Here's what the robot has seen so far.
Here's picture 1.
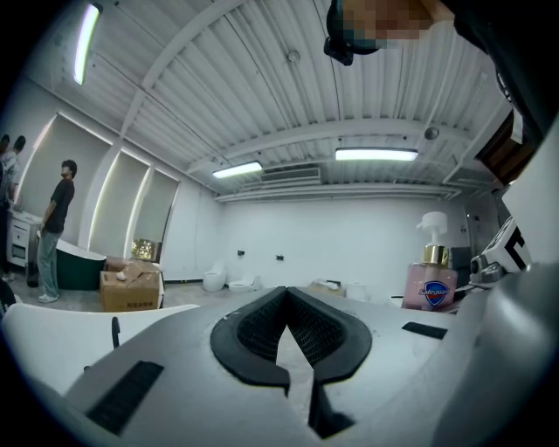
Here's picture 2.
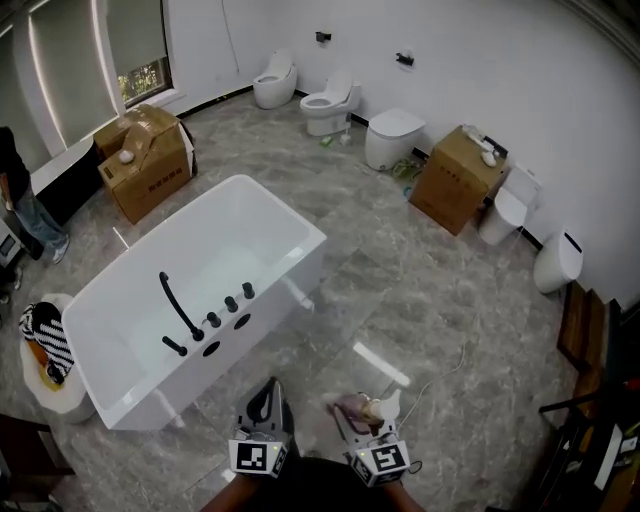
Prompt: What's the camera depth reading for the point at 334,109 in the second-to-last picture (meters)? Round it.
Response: Estimated at 1.3m.

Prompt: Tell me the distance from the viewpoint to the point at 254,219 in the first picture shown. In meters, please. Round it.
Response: Somewhere near 3.5m.

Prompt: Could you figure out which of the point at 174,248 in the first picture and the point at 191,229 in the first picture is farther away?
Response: Looks like the point at 191,229 in the first picture.

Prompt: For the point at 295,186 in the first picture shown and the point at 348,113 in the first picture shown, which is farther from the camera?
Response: I think the point at 295,186 in the first picture shown.

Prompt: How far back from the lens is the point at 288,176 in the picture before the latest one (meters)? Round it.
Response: It's 2.5m away.

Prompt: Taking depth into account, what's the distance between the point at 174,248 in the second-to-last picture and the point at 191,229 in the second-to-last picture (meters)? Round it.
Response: Just about 0.7m.

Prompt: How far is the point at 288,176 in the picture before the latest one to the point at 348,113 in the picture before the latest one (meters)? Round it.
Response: The distance is about 1.5m.

